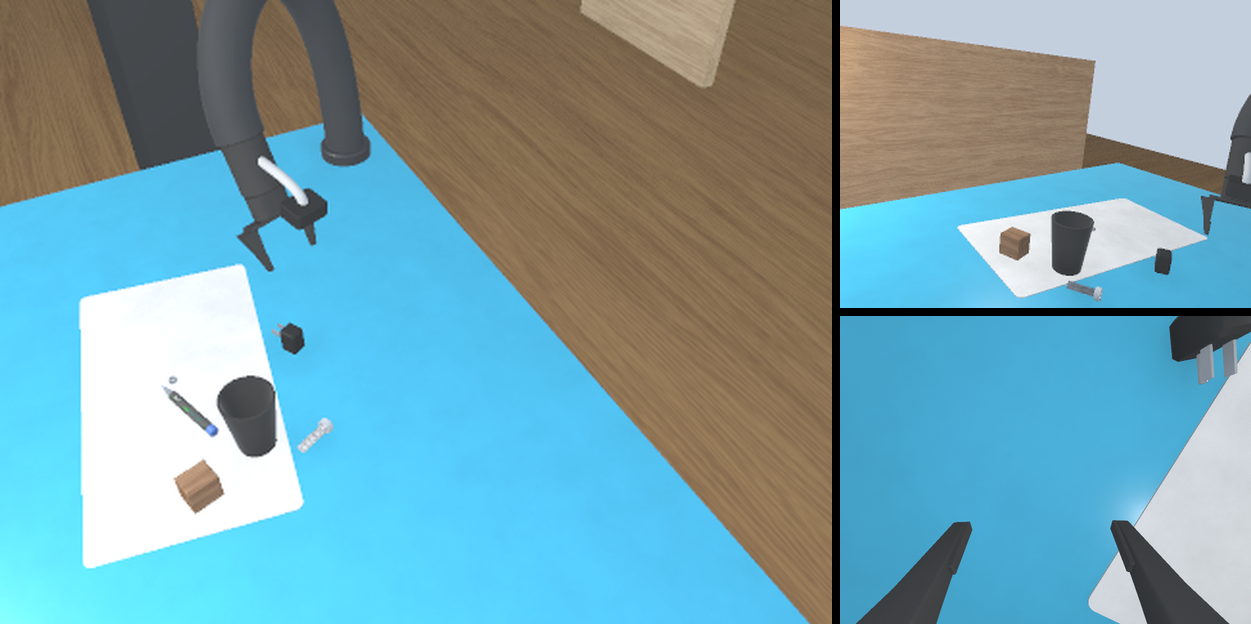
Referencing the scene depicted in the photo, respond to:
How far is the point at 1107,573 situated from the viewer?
0.15 metres

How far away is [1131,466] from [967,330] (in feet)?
0.47

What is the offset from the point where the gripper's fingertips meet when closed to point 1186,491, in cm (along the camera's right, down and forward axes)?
(10.4, -1.3, 4.0)

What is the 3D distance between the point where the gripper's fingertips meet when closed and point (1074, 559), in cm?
6.7

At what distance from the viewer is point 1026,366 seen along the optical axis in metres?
0.13

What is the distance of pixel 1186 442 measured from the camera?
136 mm

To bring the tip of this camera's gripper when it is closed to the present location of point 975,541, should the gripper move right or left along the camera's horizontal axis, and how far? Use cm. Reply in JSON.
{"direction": "left", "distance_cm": 5.0}

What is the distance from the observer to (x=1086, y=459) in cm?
13.7

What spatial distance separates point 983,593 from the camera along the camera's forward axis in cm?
15.1

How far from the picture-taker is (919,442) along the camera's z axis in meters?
0.13

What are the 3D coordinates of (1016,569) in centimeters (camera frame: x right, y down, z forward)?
(-2.2, 7.6, 14.8)

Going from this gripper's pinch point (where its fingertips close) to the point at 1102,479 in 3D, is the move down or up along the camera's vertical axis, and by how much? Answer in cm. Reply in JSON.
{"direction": "up", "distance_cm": 2.1}

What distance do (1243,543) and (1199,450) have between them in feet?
0.27

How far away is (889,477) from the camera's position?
0.14 m

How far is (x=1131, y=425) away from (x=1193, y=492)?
0.221ft

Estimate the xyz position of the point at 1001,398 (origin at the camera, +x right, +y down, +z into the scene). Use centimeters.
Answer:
(-3.0, -4.8, 13.0)

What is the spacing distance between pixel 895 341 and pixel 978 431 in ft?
0.25

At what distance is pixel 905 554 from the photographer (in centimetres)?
14.5

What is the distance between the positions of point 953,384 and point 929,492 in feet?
0.25

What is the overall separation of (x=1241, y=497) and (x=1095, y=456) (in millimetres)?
112

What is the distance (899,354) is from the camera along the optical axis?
0.12 m

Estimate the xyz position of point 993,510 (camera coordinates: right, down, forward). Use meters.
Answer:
(-0.038, 0.030, 0.141)
